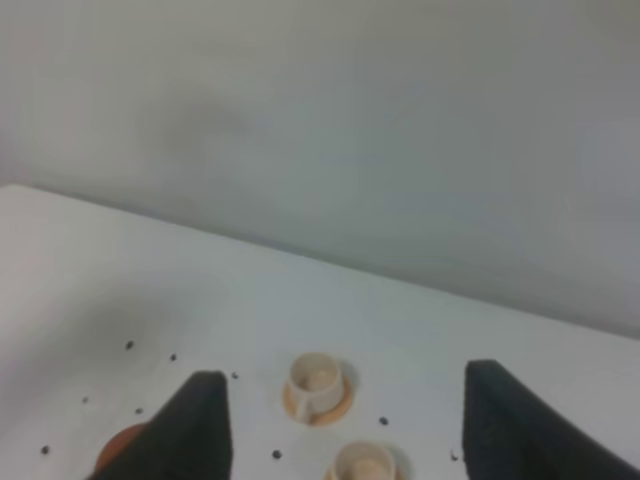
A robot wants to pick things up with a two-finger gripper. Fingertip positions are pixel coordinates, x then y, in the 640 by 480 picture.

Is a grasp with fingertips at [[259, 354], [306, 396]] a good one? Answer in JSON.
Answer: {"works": false, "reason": "slips"}

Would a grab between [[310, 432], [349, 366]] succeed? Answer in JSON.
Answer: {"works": true}

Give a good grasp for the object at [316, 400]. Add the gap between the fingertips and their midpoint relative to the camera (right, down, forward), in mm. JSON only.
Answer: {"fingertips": [[283, 378], [342, 405]], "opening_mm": 71, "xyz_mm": [-6, 153, 624]}

